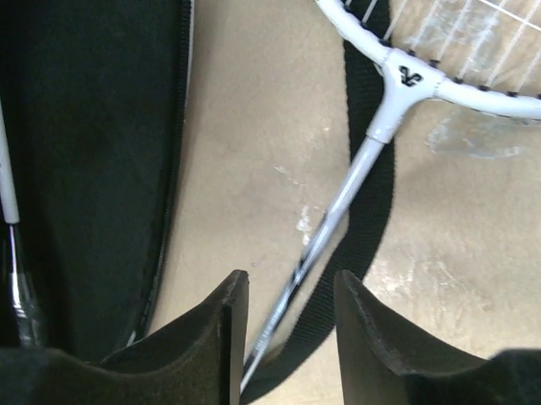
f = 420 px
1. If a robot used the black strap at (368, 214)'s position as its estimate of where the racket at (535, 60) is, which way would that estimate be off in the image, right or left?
Left
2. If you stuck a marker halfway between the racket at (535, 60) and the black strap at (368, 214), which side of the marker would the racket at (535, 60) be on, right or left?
Right
